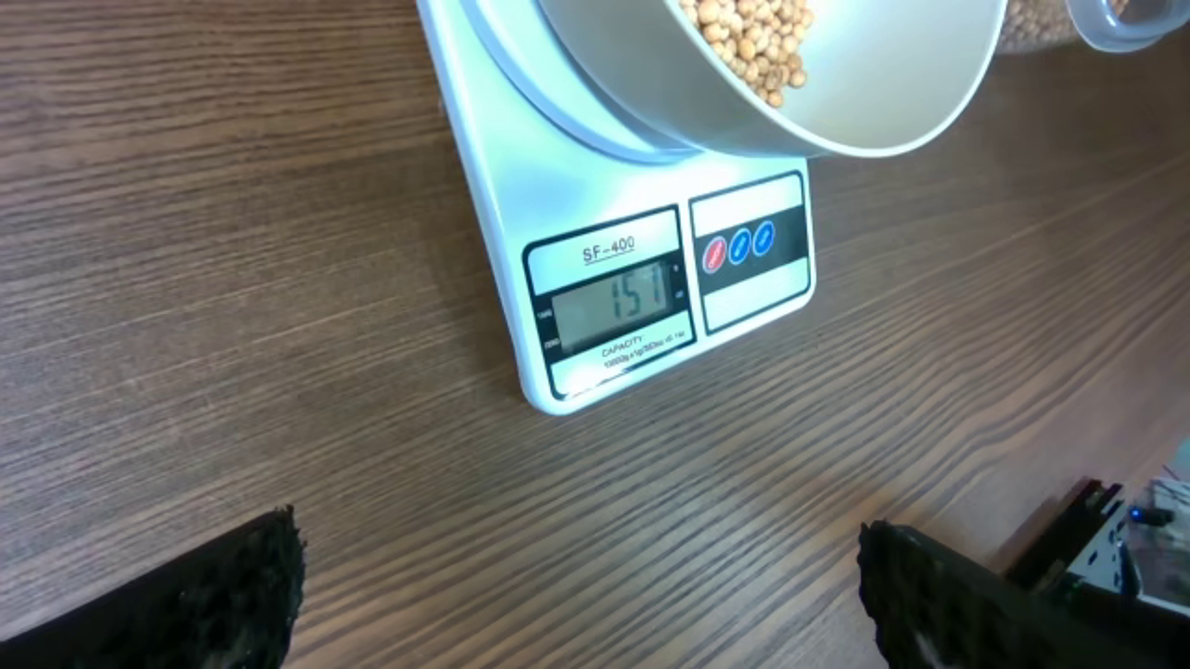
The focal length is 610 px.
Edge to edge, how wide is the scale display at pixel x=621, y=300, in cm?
The scale display at pixel x=621, y=300: about 2.0 centimeters.
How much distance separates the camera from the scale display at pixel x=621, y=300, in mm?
Maybe 216 millimeters.
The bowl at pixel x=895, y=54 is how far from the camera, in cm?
Looks like 20.2 centimeters.
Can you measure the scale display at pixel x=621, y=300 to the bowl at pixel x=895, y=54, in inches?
Roughly 4.9 inches.
